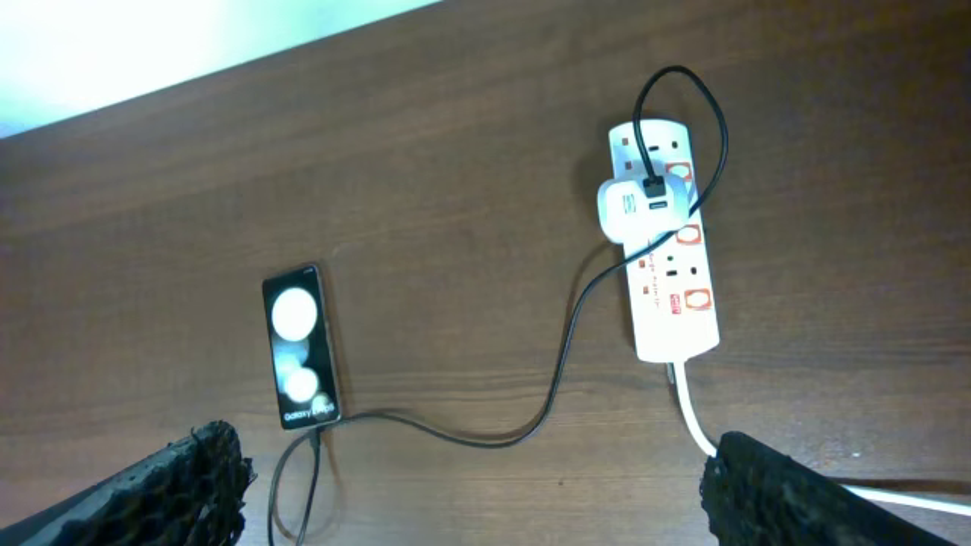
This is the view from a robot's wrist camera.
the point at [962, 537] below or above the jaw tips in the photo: below
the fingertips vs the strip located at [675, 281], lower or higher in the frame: lower
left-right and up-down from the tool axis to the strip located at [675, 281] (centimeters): 15.9 right / 10.5 down
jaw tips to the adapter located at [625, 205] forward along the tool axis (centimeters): 30.7
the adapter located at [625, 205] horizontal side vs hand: right
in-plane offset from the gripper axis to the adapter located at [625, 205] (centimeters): 11.3 right / 4.4 down
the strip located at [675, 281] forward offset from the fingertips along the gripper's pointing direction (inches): 11.6
